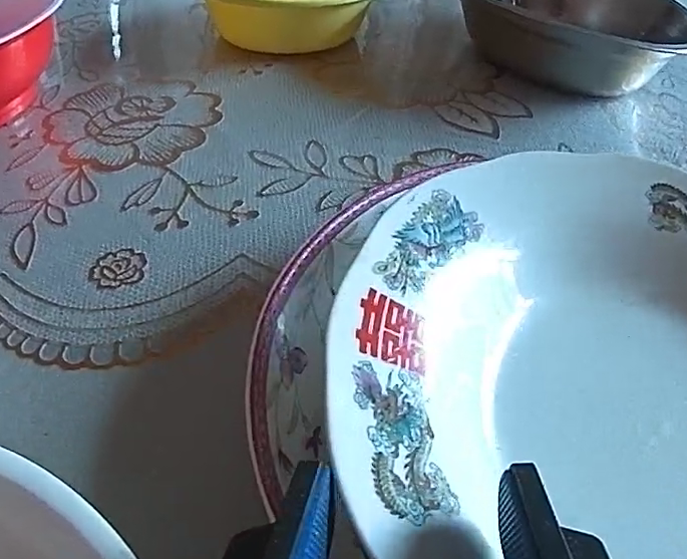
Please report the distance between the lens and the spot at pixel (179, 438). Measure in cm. 17.0 cm
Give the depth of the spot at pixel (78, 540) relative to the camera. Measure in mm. 119 mm
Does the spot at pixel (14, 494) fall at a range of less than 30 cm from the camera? yes
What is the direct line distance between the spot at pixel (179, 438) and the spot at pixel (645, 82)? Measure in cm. 33.1 cm
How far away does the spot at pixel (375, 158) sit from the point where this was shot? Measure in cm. 27.2 cm
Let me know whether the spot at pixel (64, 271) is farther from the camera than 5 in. yes
